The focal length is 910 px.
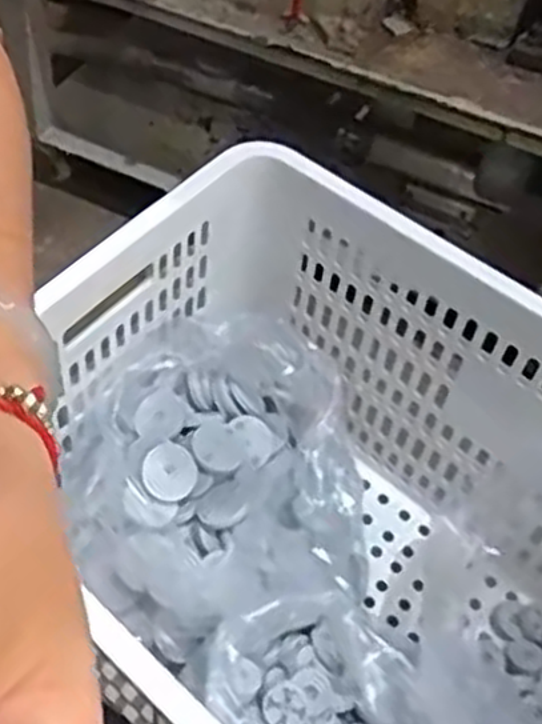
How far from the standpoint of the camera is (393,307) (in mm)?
738

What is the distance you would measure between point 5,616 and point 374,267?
0.592m

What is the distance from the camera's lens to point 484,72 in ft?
3.555

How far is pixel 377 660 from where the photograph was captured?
70.0cm

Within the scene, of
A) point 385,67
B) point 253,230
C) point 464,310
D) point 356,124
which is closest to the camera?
point 464,310

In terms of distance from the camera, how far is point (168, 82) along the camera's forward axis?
1426mm

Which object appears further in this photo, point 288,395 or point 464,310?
point 288,395

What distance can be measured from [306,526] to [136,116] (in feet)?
2.941

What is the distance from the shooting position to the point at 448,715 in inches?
26.41

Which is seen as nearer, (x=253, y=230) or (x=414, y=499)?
(x=253, y=230)

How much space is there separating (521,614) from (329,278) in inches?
12.95

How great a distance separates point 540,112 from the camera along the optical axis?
1063 mm

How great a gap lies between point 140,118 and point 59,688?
1.350 m

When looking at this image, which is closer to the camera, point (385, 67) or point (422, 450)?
point (422, 450)

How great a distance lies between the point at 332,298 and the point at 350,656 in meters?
0.276

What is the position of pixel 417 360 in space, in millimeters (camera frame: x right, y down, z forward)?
(118, -3, 764)

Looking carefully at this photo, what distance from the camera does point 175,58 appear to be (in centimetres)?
142.4

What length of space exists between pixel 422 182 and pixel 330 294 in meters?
0.695

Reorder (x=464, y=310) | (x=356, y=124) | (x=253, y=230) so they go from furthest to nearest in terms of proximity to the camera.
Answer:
(x=356, y=124), (x=253, y=230), (x=464, y=310)

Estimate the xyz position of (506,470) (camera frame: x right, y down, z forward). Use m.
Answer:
(0.189, 0.084, 0.784)

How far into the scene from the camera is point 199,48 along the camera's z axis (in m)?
1.417

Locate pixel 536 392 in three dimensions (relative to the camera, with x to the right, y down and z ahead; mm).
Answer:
(192, 19, 702)

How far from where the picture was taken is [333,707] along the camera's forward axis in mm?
681
